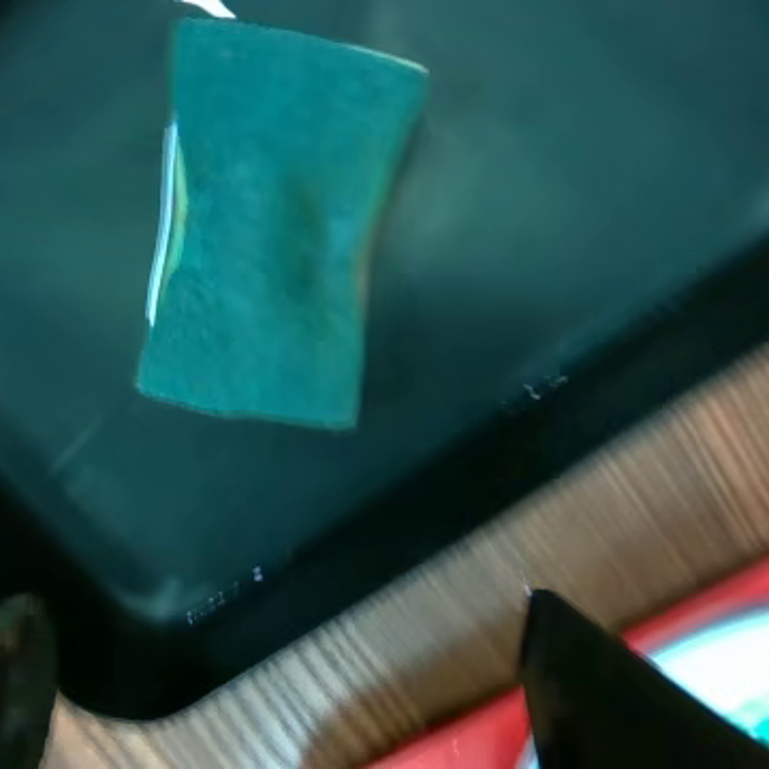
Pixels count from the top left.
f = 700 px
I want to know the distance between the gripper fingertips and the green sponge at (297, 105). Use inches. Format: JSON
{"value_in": 4.4}
